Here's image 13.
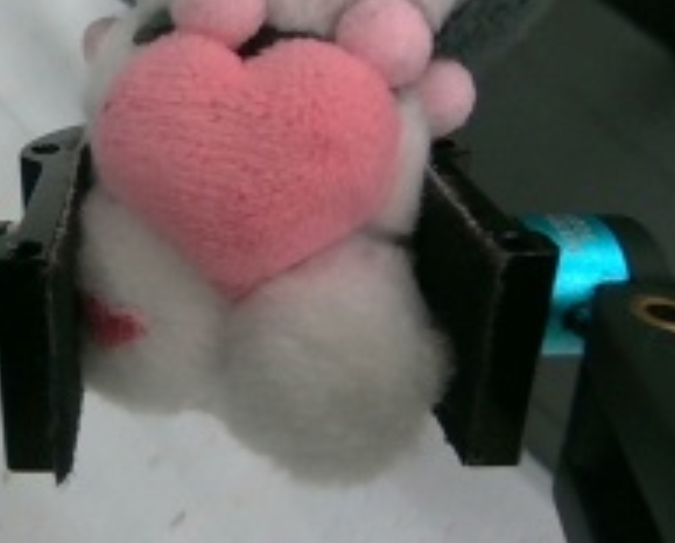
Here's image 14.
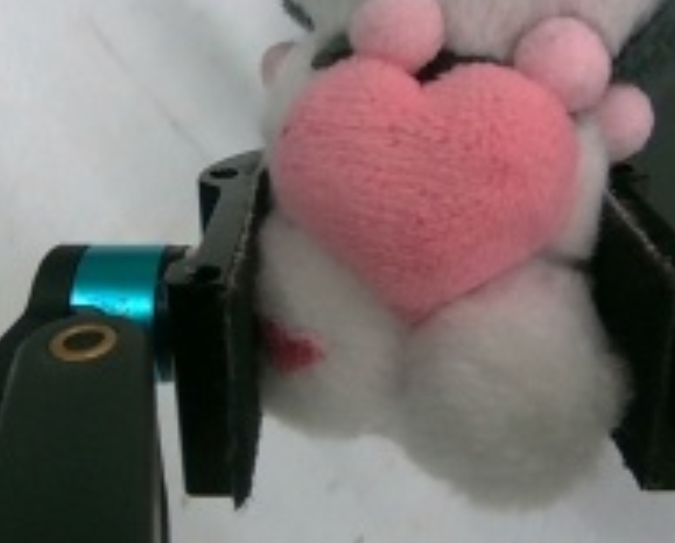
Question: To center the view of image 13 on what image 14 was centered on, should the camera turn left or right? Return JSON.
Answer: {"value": "left"}

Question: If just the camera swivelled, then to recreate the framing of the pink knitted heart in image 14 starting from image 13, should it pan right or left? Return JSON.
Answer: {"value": "left"}

